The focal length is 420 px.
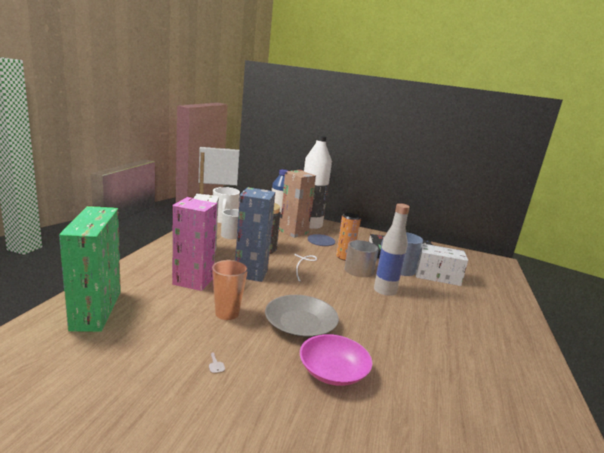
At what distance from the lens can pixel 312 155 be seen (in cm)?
139.1

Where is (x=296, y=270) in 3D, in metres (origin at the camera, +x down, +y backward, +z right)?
(0.119, -1.136, -0.015)

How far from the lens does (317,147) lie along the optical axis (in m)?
1.391

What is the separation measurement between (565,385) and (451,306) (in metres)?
0.295

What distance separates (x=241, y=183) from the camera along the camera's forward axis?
172.4 cm

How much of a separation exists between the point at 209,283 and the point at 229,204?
426mm

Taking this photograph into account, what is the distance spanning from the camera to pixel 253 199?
3.239ft

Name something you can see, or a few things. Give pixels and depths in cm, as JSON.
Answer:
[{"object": "bowl", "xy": [335, 359], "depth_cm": 79.9}, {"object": "can", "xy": [347, 233], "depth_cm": 120.8}, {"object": "mug", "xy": [360, 259], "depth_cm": 113.2}, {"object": "box", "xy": [254, 231], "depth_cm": 101.4}]

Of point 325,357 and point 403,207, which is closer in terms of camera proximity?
point 325,357

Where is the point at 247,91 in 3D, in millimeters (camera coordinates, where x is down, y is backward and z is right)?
(-512, -1600, -208)

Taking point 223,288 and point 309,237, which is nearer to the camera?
point 223,288

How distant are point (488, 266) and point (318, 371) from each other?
0.807m

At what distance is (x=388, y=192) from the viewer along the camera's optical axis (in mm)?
1565

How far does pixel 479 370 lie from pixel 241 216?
607 millimetres

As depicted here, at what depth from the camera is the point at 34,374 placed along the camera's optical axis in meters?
0.681

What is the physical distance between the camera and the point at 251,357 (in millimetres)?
782

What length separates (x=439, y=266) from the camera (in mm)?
1165

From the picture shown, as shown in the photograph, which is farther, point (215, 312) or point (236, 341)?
point (215, 312)
